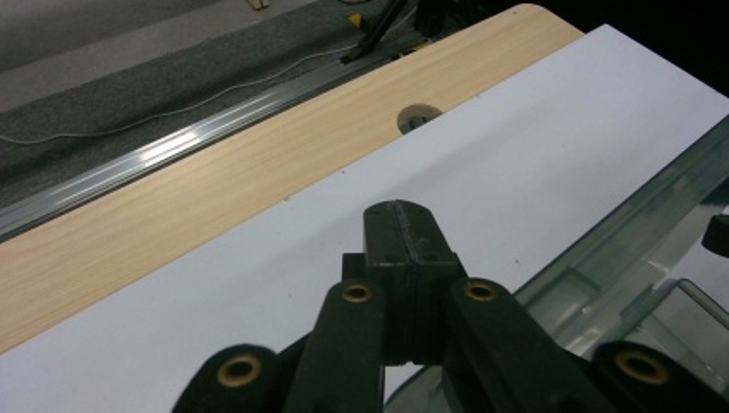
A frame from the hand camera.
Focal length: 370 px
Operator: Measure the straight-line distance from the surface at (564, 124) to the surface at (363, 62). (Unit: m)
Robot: approx 1.105 metres
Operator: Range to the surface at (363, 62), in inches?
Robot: 52.3 inches or so.
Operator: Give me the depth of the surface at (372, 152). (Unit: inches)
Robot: It's 12.2 inches away.
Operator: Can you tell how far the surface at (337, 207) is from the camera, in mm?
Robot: Estimated at 282 millimetres.
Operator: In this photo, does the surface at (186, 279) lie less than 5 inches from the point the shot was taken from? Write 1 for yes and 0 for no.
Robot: 0
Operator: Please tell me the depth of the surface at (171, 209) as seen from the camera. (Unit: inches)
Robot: Estimated at 11.9 inches.
